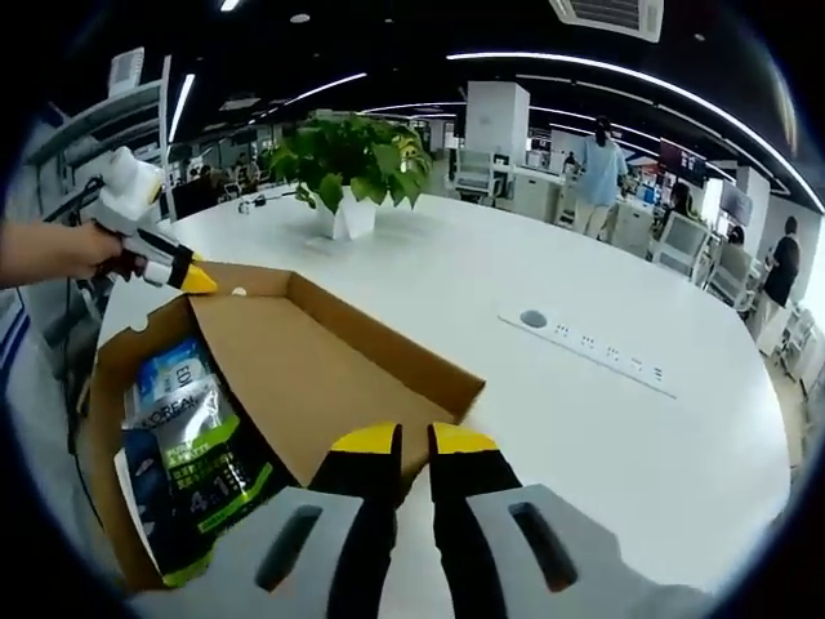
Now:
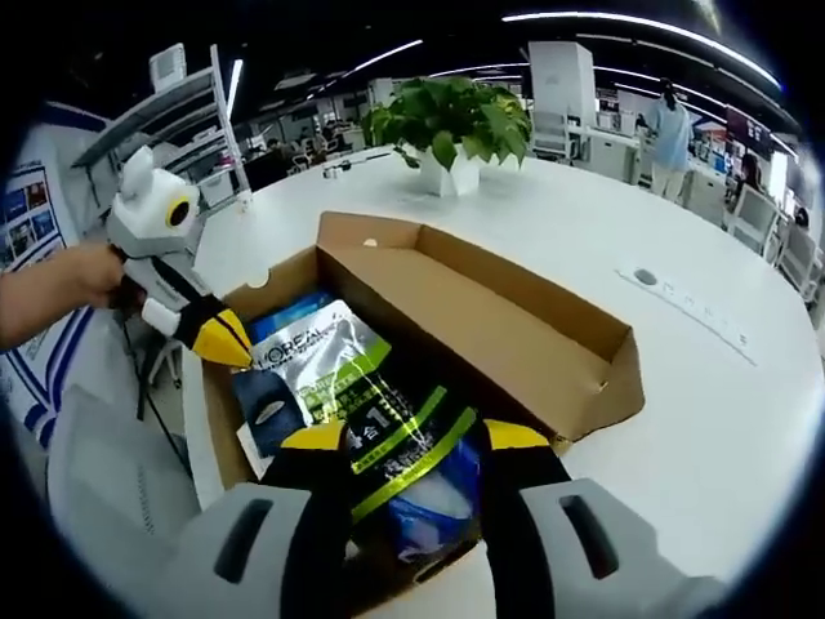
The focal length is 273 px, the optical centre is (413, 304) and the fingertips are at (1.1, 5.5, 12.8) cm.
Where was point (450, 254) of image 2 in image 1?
[313, 304]
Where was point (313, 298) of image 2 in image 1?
[188, 343]
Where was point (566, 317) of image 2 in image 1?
[418, 374]
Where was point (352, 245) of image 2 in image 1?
[219, 295]
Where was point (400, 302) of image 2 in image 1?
[229, 366]
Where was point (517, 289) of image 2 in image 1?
[371, 344]
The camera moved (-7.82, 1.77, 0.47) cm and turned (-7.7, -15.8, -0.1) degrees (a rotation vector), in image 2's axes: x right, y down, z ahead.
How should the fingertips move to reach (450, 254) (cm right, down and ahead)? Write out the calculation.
Same point in image 1: (313, 304)
Lens distortion: too large to triangulate
Estimated depth ~ 33.5 cm
Right of the camera ~ 4.6 cm
Down from the camera ~ -6.3 cm
From the fingertips = (right, down, depth) - fingertips = (4.6, -6.3, 33.5) - (1.1, 5.5, 12.8) = (3.5, -11.8, 20.7) cm
Would the fingertips close on that exact spot? no
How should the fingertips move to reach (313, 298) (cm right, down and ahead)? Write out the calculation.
Same point in image 1: (188, 343)
Lens distortion: too large to triangulate
Estimated depth ~ 30.0 cm
Right of the camera ~ -11.5 cm
Down from the camera ~ -0.7 cm
From the fingertips = (right, down, depth) - fingertips = (-11.5, -0.7, 30.0) - (1.1, 5.5, 12.8) = (-12.6, -6.2, 17.2) cm
Would the fingertips close on that exact spot? no
